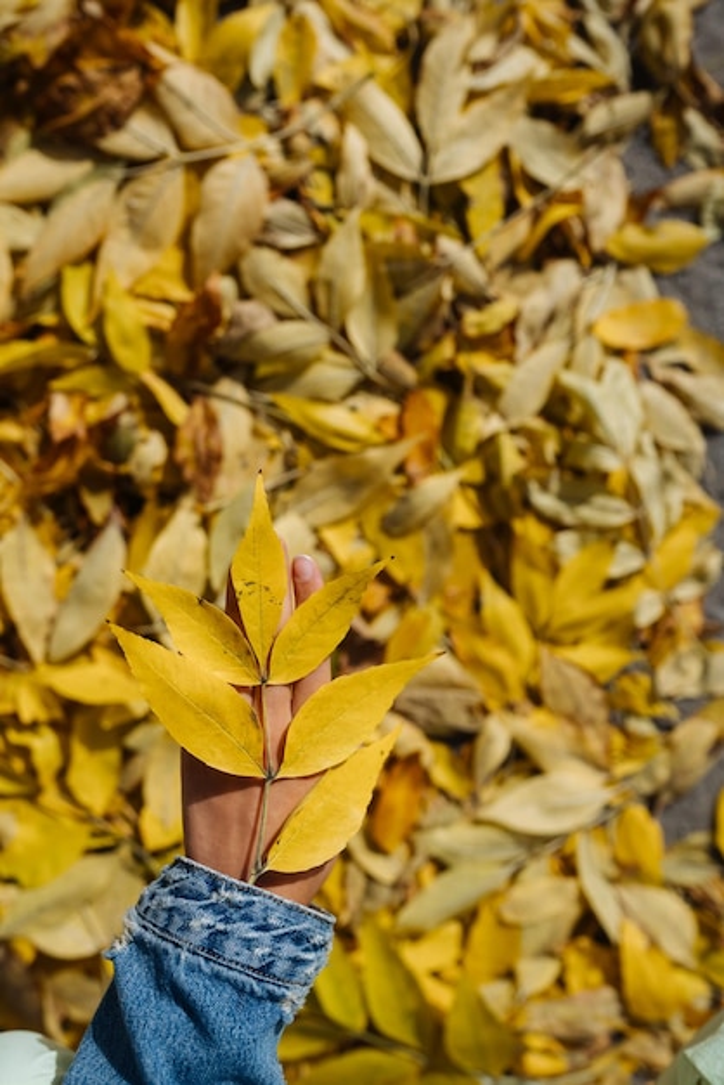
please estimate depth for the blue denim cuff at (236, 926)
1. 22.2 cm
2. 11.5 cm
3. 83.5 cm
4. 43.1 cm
3
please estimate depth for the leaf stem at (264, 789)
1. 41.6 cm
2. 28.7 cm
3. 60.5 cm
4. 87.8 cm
4
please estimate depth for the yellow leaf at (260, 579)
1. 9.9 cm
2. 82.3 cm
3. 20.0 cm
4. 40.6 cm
2
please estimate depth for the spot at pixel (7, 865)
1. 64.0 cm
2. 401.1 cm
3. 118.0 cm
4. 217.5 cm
3
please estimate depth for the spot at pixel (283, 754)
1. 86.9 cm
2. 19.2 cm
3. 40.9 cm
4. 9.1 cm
1
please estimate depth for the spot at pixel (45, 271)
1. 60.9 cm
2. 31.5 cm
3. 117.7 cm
3
